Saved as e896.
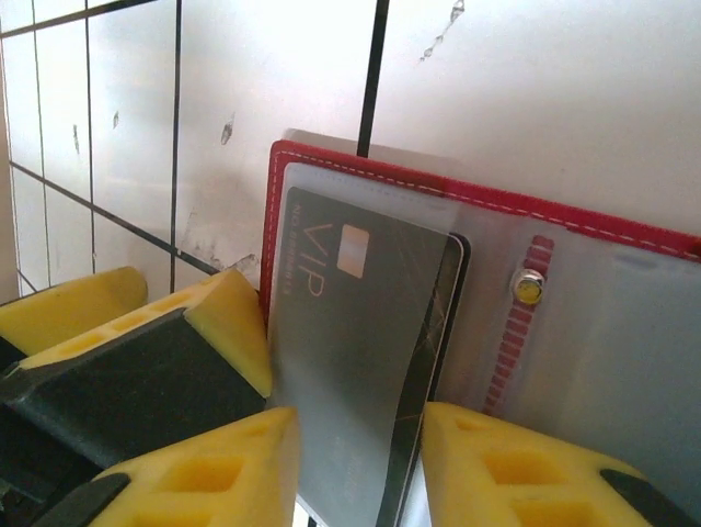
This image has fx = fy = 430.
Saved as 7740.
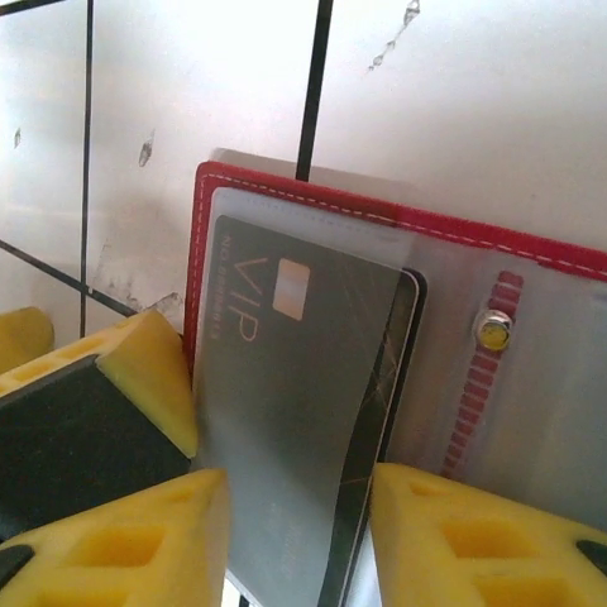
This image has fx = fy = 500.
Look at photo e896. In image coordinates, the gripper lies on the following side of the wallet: left.
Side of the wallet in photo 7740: right.
